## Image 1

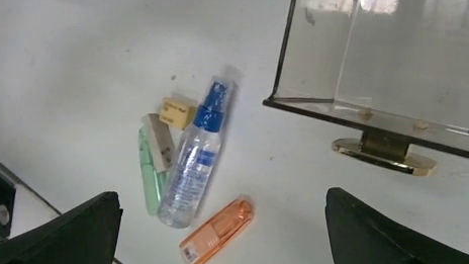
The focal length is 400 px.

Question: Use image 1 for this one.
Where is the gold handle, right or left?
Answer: right

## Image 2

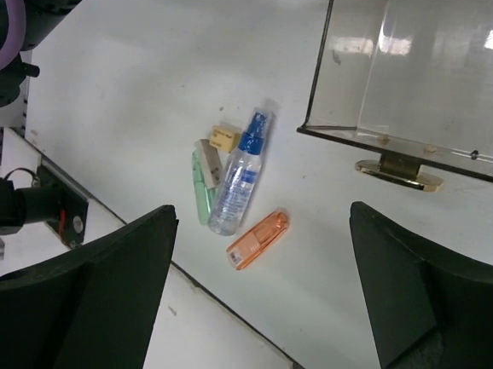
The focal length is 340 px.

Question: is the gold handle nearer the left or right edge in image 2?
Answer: right

